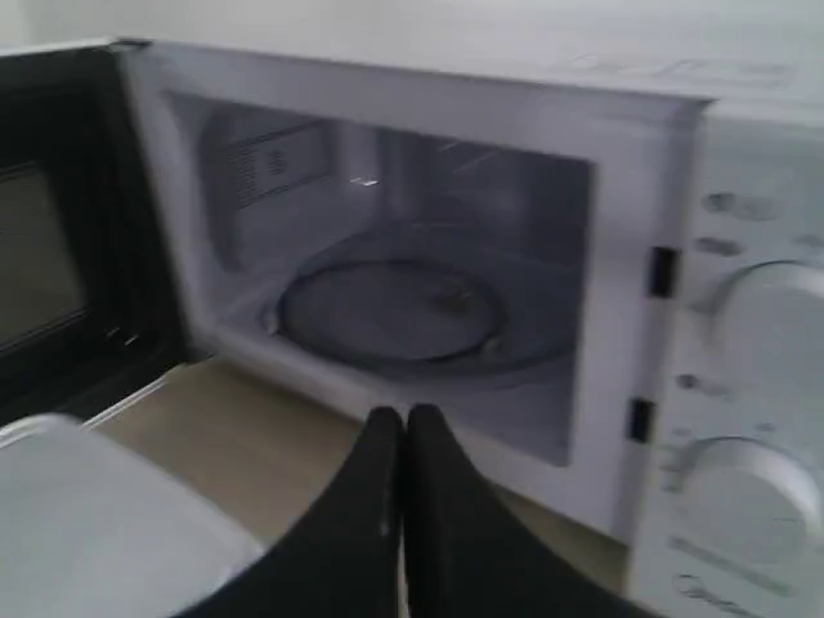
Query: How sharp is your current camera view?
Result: Blurry and out of focus
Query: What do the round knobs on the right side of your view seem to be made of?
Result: White plastic
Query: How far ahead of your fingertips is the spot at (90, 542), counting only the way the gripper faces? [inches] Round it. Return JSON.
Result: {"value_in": 5}
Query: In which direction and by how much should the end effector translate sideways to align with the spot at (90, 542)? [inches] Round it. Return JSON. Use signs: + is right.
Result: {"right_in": -6}
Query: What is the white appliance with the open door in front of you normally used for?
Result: It is normally used for heating or cooking food.
